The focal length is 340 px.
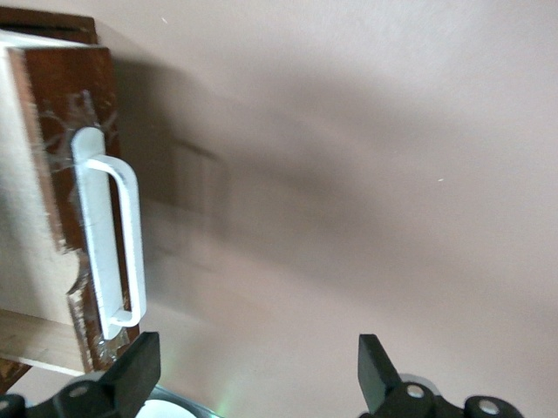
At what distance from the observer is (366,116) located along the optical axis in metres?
0.349

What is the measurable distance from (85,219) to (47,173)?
1.94 inches

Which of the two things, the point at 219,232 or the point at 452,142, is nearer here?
the point at 452,142

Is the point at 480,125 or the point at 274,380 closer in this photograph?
the point at 480,125

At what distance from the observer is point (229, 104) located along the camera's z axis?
0.372 metres

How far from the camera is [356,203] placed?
0.398 meters

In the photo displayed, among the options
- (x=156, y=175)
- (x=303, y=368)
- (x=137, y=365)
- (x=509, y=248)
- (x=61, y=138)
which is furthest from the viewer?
(x=303, y=368)

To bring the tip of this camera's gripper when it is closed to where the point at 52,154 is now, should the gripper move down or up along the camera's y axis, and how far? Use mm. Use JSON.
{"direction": "up", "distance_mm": 93}

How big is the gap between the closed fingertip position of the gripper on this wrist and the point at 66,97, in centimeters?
20.3

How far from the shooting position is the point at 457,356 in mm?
479

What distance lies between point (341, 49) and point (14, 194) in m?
0.339

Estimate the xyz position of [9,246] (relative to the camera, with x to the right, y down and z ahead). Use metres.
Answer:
(-0.282, 0.034, 0.348)

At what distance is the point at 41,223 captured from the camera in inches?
12.91

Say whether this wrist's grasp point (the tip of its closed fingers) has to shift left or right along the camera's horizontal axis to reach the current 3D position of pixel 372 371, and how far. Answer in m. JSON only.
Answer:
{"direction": "right", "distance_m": 0.046}

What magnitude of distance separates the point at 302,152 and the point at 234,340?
34.8 cm

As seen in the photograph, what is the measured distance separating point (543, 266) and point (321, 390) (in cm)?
38.4

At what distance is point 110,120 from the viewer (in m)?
0.276

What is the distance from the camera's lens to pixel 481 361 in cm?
47.5

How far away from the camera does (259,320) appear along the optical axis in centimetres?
52.5

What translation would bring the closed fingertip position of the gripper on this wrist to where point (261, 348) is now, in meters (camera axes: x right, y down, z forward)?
(-0.021, 0.171, 0.393)

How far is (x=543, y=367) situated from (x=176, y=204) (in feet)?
1.780

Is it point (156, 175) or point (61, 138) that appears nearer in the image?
point (61, 138)

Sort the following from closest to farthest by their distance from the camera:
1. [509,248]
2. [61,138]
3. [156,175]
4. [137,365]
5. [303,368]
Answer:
[137,365]
[61,138]
[509,248]
[156,175]
[303,368]

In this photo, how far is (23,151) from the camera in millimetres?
294

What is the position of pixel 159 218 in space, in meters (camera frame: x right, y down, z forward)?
(-0.170, 0.006, 0.470)

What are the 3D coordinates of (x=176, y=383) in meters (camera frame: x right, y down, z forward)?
(-0.205, 0.332, 0.656)

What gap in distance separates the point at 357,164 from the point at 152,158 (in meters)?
0.253
